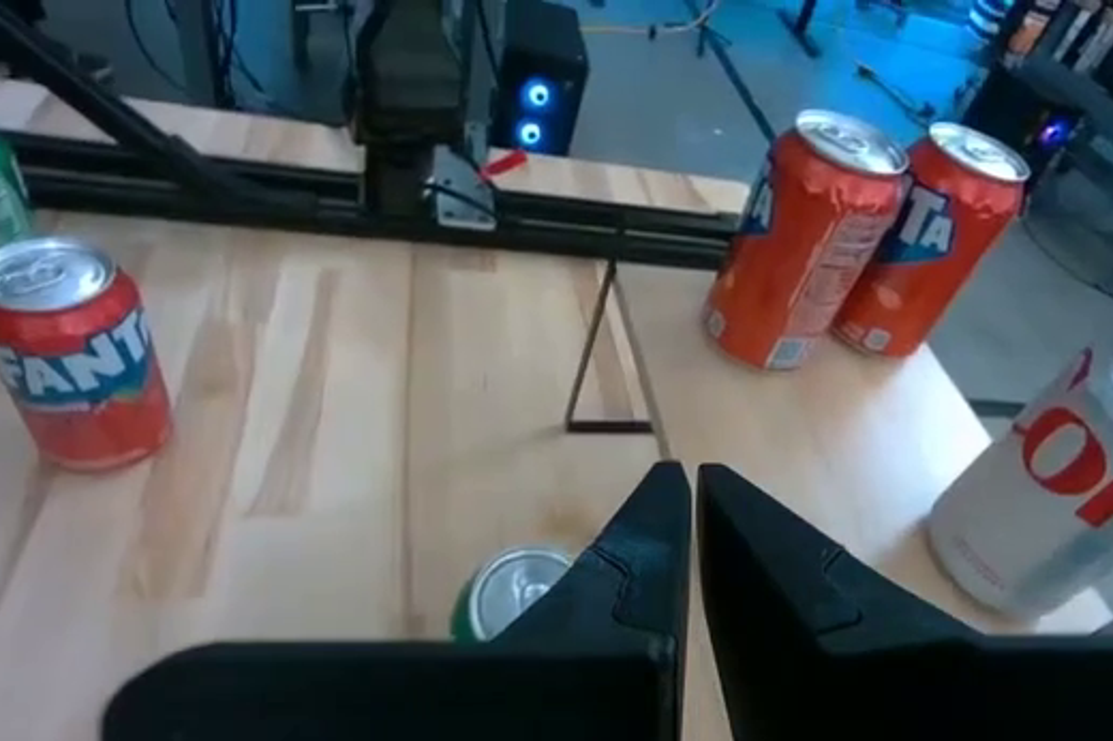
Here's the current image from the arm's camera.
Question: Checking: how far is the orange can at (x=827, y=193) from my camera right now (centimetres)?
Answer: around 29.9 centimetres

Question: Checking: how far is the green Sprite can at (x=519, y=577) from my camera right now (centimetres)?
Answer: around 28.0 centimetres

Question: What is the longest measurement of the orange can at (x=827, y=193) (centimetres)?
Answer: around 12.7 centimetres

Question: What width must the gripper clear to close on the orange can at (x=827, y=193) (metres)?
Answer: around 0.062 metres

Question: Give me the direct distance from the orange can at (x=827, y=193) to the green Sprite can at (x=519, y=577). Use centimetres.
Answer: around 20.6 centimetres

